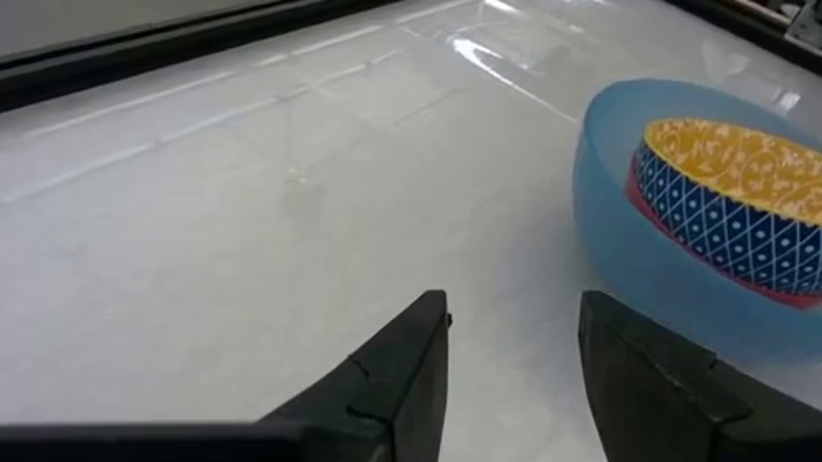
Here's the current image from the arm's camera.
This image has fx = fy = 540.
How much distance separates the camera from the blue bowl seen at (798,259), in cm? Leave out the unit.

21.3

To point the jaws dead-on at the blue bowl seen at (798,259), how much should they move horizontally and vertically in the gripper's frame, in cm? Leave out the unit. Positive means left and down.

[-12.0, 3.0]

